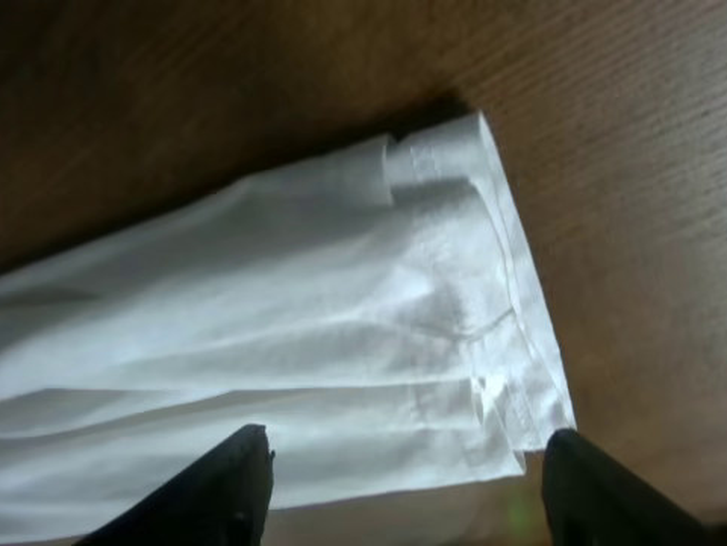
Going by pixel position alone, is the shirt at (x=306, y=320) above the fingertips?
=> Yes.
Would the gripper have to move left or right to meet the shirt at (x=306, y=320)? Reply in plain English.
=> Relative to my fingers, the shirt at (x=306, y=320) is on my left.
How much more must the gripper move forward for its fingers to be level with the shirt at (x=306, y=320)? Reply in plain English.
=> Along the gripper's pointing direction, the shirt at (x=306, y=320) lies ahead of the fingertips by 6.4 centimetres.
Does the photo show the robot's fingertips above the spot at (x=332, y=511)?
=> Yes.
